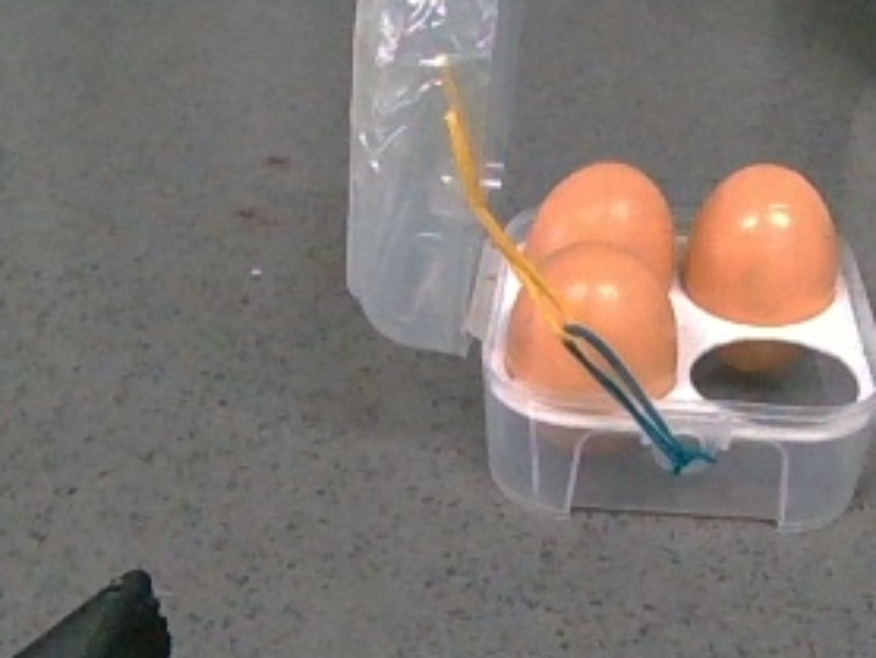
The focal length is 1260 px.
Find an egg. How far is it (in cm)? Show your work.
Pixel: (606, 203)
Endpoints: (542, 202), (671, 230)
Apparent size = sqrt((671 - 542)**2 + (230 - 202)**2) = 132 px
True size ~ 3.5 cm
Distance = focal length * true size / apparent size = 1260 * 3.5 / 132 = 33.4 cm
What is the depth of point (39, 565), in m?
0.289
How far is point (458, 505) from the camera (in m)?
0.313
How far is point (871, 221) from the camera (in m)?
0.458
